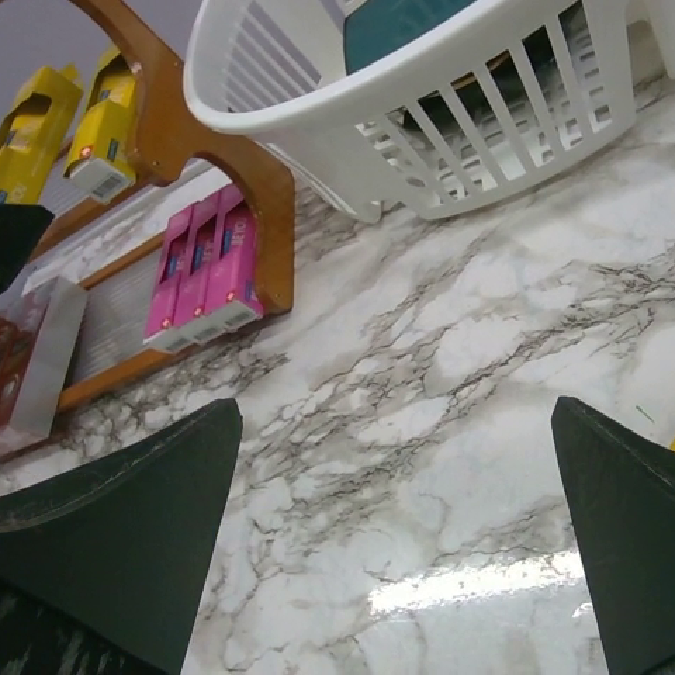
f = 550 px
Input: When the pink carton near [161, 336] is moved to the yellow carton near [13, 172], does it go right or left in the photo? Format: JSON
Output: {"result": "left"}
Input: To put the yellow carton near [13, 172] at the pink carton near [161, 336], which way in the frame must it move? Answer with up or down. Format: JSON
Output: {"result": "down"}
